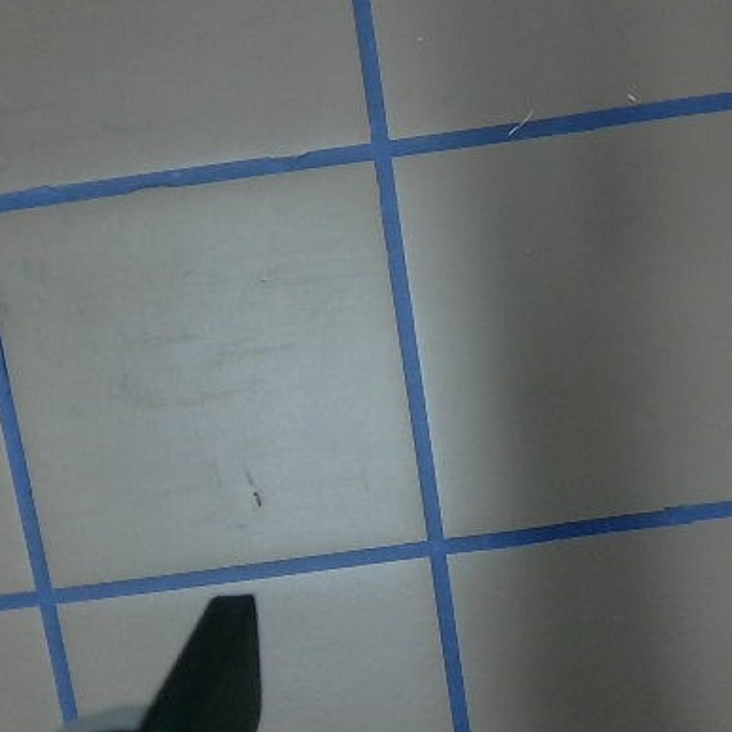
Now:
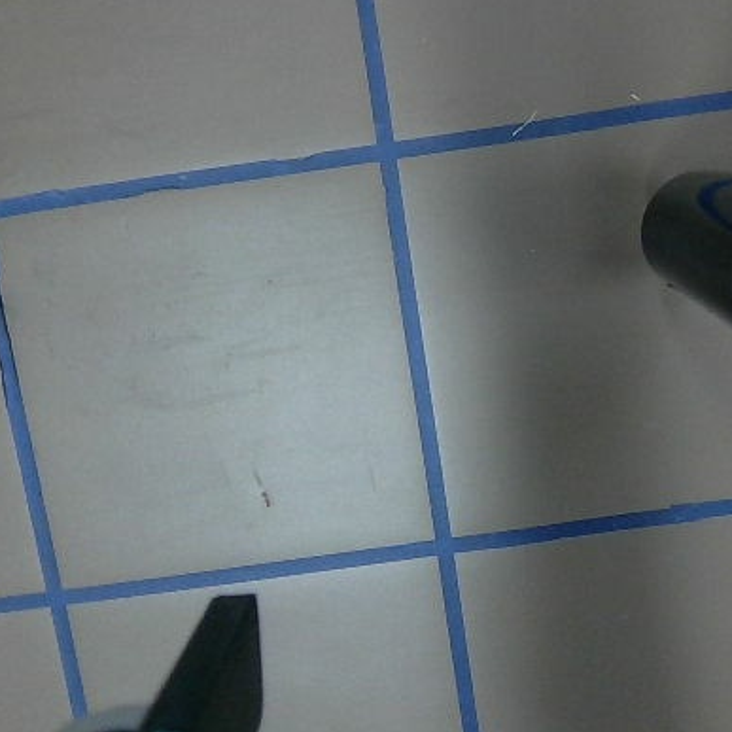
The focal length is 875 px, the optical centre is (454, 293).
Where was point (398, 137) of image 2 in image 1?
[393, 135]
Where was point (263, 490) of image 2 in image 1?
[255, 490]
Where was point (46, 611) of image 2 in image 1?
[35, 611]
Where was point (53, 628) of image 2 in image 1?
[43, 628]
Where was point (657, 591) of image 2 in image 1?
[650, 593]
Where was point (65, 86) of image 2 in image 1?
[57, 81]
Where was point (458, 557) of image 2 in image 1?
[451, 558]
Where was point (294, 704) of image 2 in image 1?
[285, 705]
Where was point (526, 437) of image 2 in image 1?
[520, 439]
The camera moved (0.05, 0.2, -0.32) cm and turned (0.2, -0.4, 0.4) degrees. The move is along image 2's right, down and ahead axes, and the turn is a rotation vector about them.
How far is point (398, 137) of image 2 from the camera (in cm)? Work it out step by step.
Match in image 1: (393, 135)
Lens distortion: small
Corrected for the turn = (393, 135) rotated by (-0.2, 0.4, -0.4) degrees = (398, 139)
Disparity in y = 139 - 137 = 2 px, too small to triangulate
Depth ≈ 50.1 cm
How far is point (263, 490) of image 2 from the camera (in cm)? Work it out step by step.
Match in image 1: (255, 490)
Lens distortion: small
Corrected for the turn = (255, 490) rotated by (-0.2, 0.4, -0.4) degrees = (263, 494)
Disparity in y = 494 - 490 = 4 px, too small to triangulate
Depth ≈ 52.8 cm
